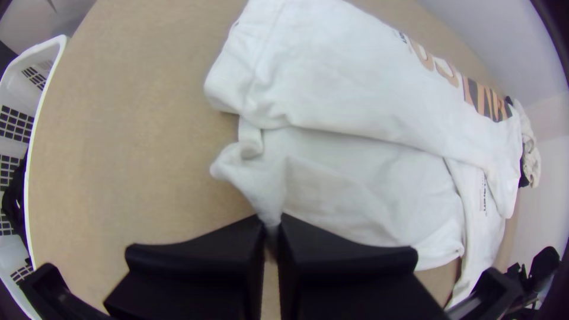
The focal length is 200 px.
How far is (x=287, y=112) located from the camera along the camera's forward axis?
138 millimetres

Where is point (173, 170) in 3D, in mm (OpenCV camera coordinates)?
(-74, 5, 146)

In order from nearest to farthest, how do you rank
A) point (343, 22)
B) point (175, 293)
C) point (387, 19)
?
point (175, 293)
point (343, 22)
point (387, 19)

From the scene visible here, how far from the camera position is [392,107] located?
0.153 m

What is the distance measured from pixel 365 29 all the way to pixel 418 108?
0.098 meters

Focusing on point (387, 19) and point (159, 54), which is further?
point (387, 19)

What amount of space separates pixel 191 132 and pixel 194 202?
2.14 inches

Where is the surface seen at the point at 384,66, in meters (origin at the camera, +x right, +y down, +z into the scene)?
(0.113, -0.096, 0.162)

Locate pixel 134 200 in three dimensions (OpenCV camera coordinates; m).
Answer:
(-0.111, 0.030, 0.139)

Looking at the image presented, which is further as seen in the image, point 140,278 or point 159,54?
point 159,54

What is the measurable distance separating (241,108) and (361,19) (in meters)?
0.169

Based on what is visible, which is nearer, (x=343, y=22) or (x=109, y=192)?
(x=109, y=192)

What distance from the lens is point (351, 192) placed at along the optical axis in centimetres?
15.2

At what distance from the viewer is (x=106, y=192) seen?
0.443ft

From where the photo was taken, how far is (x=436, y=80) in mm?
179

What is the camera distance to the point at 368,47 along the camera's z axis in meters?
0.160

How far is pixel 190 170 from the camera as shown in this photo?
0.148 m

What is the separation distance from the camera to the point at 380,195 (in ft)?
0.516

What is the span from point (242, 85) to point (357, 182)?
11.5cm

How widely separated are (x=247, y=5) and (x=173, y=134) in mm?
130

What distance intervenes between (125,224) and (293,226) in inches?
5.68

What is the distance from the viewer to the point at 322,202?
0.480ft

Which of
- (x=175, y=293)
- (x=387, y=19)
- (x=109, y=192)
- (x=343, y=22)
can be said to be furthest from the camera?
(x=387, y=19)
